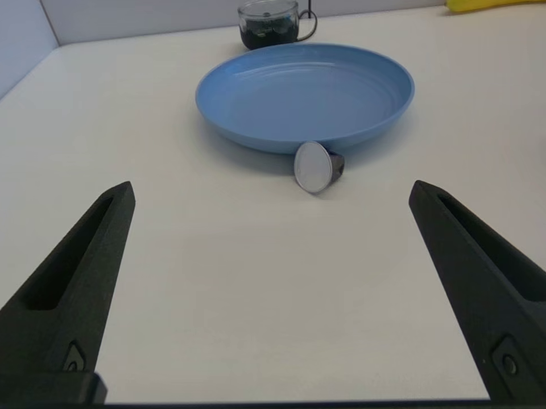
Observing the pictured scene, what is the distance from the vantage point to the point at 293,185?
0.28 meters

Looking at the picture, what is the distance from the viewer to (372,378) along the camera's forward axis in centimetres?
17.4

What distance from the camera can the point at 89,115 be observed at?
39.6 cm

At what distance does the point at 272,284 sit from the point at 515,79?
344 mm

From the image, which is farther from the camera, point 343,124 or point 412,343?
point 343,124

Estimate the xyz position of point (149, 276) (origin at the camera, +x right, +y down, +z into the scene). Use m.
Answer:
(-0.078, 0.046, 0.226)

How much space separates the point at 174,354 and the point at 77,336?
0.415ft

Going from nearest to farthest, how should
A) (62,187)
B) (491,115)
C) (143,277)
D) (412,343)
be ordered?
(412,343)
(143,277)
(62,187)
(491,115)

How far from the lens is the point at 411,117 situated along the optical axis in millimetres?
345

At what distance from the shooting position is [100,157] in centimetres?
33.1

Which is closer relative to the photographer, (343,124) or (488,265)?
(488,265)

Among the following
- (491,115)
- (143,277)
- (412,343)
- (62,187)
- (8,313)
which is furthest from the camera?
(491,115)

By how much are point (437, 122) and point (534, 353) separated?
0.990 feet

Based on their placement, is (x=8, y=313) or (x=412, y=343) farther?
(x=412, y=343)

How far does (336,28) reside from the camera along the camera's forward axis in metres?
0.54

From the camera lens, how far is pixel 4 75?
45.5 cm

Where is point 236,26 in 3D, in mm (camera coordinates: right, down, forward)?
(-58, -282, 582)

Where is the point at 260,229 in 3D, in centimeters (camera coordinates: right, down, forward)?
(-0.9, 1.7, 25.2)

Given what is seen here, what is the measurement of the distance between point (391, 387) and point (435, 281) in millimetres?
70

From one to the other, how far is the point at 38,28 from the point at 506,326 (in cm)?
67.5

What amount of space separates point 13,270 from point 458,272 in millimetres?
264

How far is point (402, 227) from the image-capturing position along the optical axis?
0.805ft

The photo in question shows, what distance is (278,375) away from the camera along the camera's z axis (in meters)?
0.18
